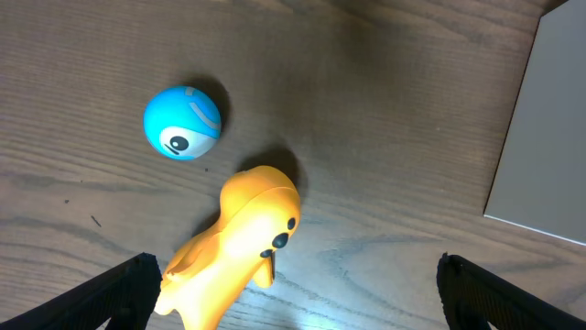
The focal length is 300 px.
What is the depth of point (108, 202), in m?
0.276
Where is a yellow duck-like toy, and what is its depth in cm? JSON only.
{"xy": [224, 258], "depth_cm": 20.9}
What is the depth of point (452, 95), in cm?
26.8
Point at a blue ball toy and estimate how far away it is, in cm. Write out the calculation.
Location: (181, 122)
Endpoints: (155, 96), (209, 150)
Apparent size = √((209 - 155)² + (150 - 96)²) = 76 px
Real size ≈ 5.6 cm
Distance from the camera = focal length · real size / apparent size = 300 · 5.6 / 76 = 22.1 cm
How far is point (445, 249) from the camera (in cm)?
27.0
